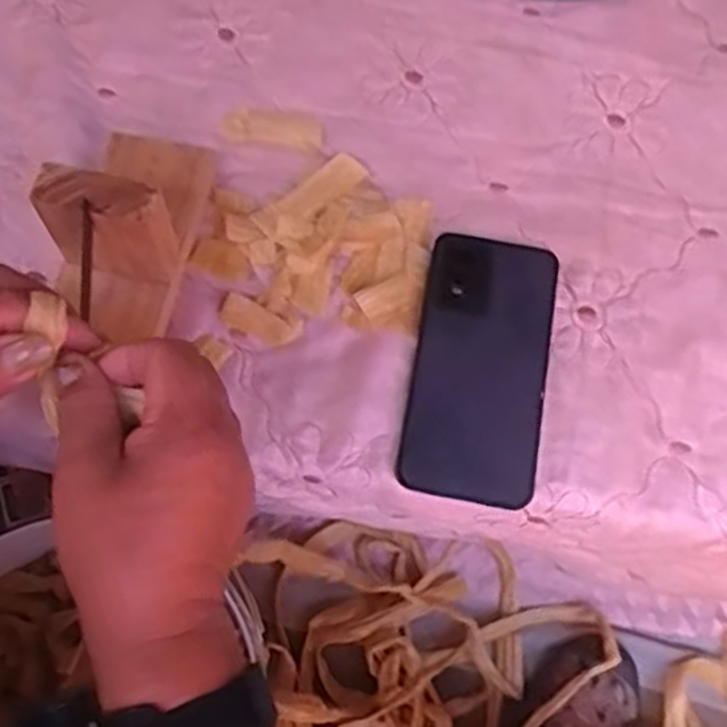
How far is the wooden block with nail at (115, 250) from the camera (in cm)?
50.1
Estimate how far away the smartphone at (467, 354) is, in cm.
51.0
